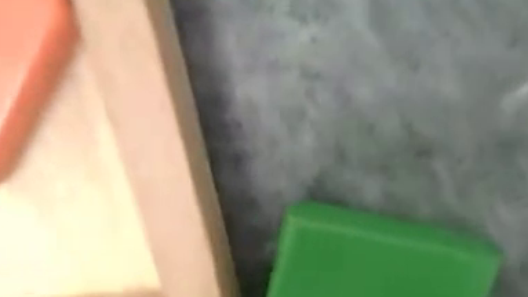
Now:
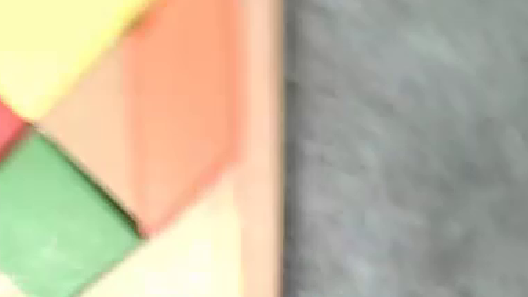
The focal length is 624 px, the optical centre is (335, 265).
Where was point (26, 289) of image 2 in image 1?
out of view
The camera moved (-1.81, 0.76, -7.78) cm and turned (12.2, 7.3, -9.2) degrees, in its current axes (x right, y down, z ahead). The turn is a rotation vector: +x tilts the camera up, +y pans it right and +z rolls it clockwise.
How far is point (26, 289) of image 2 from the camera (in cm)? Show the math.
Match in image 1: out of view, so can't triangulate
Depth by eye ≈ 17.6 cm
